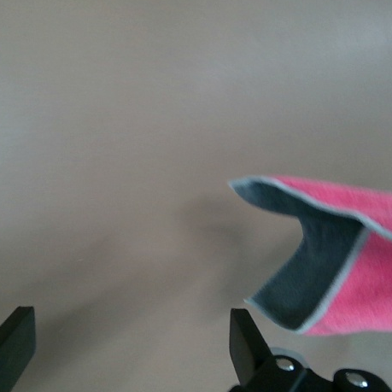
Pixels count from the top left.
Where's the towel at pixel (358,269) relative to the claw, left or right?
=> I'm going with right.
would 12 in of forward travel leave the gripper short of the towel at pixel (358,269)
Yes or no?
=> No.
